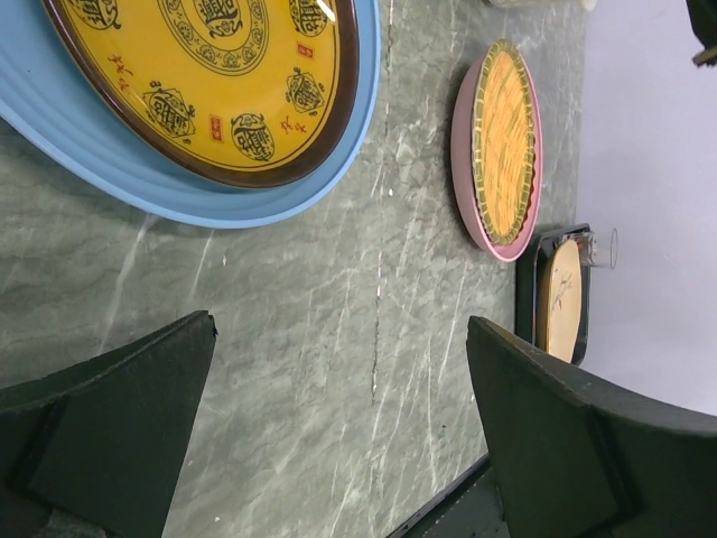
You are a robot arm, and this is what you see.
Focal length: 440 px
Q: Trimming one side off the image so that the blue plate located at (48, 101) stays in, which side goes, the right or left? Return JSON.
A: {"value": "right"}
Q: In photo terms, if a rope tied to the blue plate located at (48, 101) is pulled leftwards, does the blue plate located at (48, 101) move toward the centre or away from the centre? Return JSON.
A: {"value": "away from the centre"}
